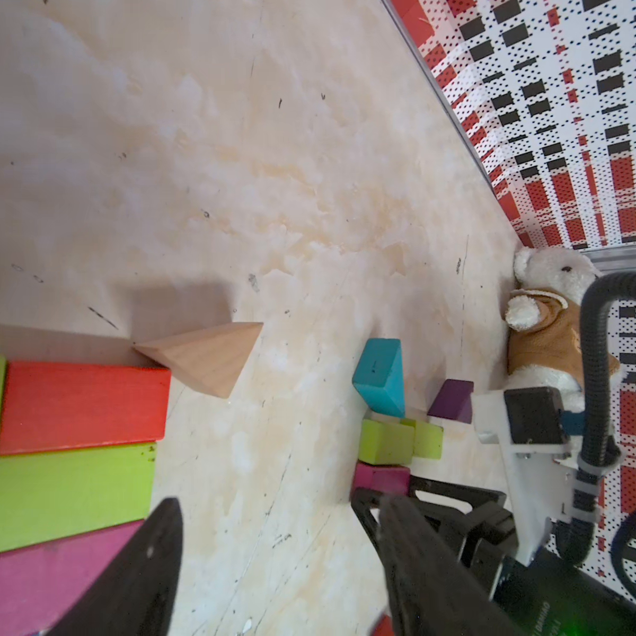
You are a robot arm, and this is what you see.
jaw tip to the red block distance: 87 mm.
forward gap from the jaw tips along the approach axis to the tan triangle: 70 mm.
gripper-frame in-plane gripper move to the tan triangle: Left by 32 mm / up by 1 mm.
